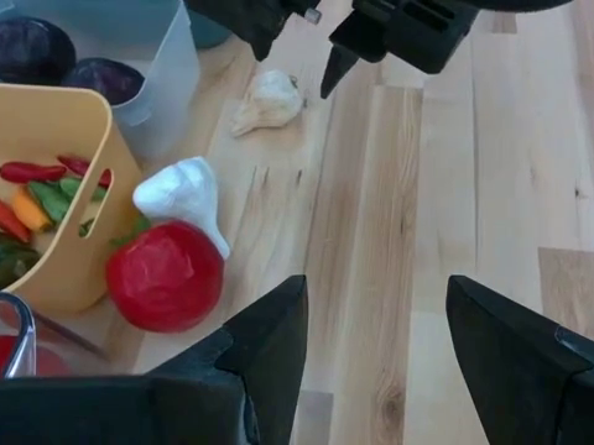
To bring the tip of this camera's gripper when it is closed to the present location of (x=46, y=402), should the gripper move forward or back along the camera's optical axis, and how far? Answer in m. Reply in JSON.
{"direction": "back", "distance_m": 0.069}

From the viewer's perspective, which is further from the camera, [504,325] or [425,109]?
[425,109]

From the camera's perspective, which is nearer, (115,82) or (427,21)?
(427,21)

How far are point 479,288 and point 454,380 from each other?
0.179 meters

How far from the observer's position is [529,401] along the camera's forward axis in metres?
0.063

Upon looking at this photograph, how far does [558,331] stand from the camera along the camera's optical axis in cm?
6.7

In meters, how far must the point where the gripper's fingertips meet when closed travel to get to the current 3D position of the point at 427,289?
0.176

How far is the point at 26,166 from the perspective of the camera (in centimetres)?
34.4

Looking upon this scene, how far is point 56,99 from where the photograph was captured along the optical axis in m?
0.288

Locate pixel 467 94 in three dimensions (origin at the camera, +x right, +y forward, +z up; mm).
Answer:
(151, 340, 113)

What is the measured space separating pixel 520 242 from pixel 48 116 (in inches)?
13.77

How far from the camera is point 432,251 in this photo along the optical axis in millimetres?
280

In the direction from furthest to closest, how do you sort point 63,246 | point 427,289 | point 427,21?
point 427,289 → point 63,246 → point 427,21

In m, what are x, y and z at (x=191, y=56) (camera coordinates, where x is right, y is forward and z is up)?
(-0.092, 0.365, 0.147)

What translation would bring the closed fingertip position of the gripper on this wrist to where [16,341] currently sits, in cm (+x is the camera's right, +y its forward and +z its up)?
(-14.0, 7.4, -3.0)

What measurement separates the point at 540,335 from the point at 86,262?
0.843 ft

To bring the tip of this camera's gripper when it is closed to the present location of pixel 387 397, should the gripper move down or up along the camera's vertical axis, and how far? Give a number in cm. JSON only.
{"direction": "down", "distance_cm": 8.8}

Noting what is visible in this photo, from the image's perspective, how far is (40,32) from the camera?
363mm

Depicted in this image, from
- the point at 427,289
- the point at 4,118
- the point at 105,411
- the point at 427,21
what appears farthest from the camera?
the point at 4,118

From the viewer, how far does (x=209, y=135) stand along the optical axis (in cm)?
35.5

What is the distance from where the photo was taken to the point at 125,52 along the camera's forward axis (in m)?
0.406

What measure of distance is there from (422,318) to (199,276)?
0.145m

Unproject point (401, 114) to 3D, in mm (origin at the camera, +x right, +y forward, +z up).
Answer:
(91, 339, 94)

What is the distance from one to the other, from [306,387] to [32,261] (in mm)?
205

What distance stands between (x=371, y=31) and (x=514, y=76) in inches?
8.49

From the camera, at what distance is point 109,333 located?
0.285 m

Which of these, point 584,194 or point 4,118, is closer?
point 584,194
